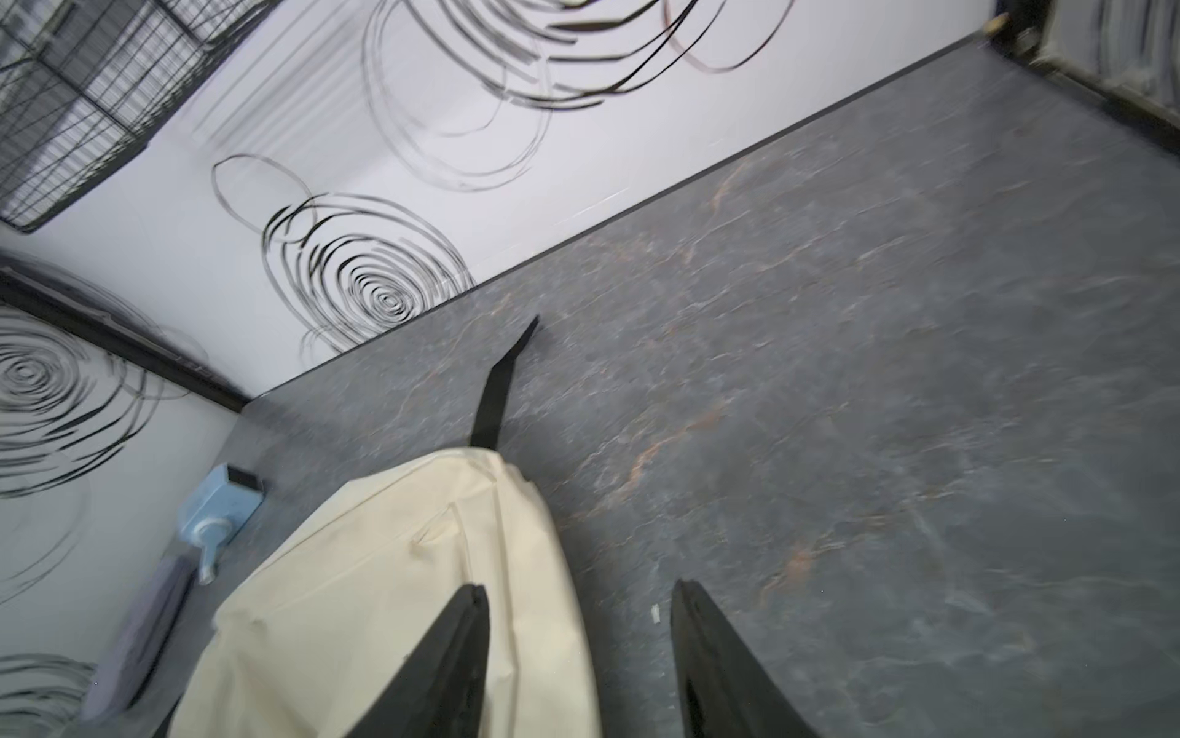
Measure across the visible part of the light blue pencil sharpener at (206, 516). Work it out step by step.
Actual size ≈ 7.4 cm
Edges: (184, 502), (234, 534)
Size in pixels = √((234 − 184)² + (534 − 502)²) = 59 px
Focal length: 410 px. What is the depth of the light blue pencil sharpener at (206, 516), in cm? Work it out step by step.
Depth = focal length × actual size ÷ size in pixels = 410 × 7.4 ÷ 59 = 51.4 cm
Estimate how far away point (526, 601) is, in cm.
23.6
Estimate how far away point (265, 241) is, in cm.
58.4
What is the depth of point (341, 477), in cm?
49.1
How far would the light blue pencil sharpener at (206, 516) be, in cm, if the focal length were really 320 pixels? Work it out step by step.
Depth = focal length × actual size ÷ size in pixels = 320 × 7.4 ÷ 59 = 40.1 cm
